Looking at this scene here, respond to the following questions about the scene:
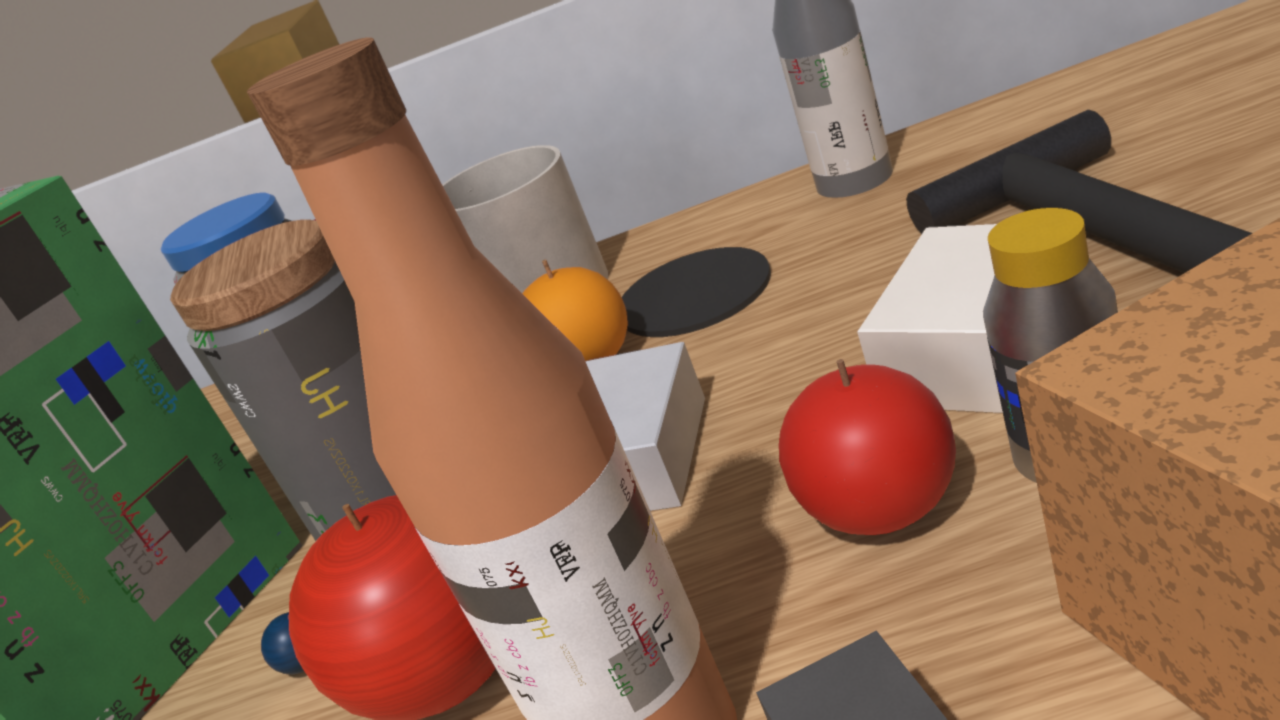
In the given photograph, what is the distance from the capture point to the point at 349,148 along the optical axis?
0.744 ft

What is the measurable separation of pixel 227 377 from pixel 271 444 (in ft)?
0.11

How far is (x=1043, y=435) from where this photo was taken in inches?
11.29

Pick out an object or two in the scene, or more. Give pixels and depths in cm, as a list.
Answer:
- hammer (1065,188): 51.0 cm
- jar (288,364): 41.2 cm

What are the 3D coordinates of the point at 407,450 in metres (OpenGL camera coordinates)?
(-0.056, -0.022, -0.254)

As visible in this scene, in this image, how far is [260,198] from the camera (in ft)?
1.90

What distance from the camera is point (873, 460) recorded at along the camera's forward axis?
13.85 inches

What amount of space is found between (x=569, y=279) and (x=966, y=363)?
0.697ft

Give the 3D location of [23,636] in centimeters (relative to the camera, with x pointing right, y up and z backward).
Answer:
(-23.6, -10.6, -40.2)

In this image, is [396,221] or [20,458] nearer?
[396,221]

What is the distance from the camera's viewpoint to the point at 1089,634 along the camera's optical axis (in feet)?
1.04

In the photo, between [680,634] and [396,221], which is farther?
[680,634]

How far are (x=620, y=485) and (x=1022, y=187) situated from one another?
351 mm

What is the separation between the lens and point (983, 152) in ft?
2.07

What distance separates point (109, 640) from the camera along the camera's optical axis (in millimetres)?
430

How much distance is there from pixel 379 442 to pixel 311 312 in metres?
0.17

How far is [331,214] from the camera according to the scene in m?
0.23

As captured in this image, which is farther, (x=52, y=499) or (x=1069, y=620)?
(x=52, y=499)
